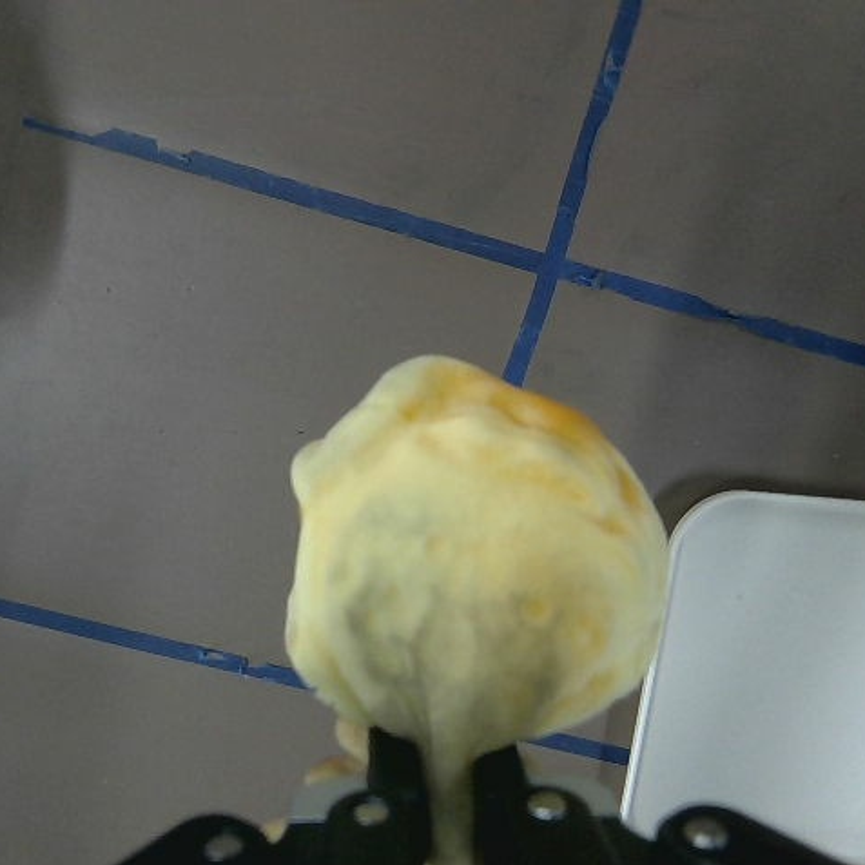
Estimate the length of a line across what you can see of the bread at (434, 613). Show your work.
Physical span ≈ 6.7 cm
Opposite edges: (333, 706), (615, 450)
Span in pixels = √((615 - 333)² + (706 - 450)²) = 381 px
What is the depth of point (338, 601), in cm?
13.9
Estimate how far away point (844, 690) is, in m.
0.445
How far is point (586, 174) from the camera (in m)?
0.387
